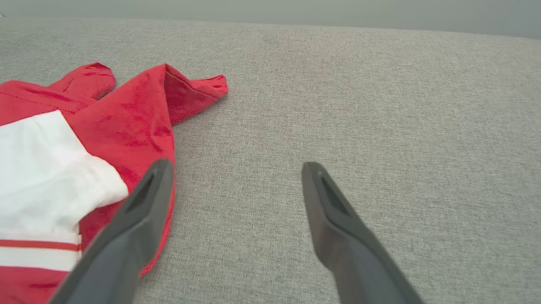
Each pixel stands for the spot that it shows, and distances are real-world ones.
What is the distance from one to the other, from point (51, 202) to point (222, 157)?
0.112 meters

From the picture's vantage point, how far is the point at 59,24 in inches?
14.76

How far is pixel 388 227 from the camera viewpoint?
0.681ft

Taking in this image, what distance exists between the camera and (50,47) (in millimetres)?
326

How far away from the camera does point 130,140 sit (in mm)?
207

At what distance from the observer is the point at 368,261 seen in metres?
0.076

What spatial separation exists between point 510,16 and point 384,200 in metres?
0.544

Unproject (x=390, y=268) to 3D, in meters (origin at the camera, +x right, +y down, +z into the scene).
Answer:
(0.025, 0.025, 0.075)

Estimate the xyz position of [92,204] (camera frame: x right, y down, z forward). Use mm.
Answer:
(-96, 29, 165)

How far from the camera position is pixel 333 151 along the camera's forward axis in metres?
0.243

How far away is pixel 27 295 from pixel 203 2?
0.576 metres

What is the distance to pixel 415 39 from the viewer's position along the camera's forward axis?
1.238 ft

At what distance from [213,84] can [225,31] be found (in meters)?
0.132

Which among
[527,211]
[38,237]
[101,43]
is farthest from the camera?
[101,43]

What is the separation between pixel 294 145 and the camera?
24.4cm

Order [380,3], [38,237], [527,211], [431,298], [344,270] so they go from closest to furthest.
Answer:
[344,270] < [38,237] < [431,298] < [527,211] < [380,3]

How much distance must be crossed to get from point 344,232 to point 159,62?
282 millimetres

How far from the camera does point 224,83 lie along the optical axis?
27.6cm

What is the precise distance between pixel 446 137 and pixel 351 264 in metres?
0.219

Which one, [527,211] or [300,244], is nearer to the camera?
[300,244]

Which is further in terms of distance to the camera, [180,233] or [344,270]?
[180,233]

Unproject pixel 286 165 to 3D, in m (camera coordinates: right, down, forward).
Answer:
(0.011, 0.010, 0.231)

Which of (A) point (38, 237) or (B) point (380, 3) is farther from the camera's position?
(B) point (380, 3)
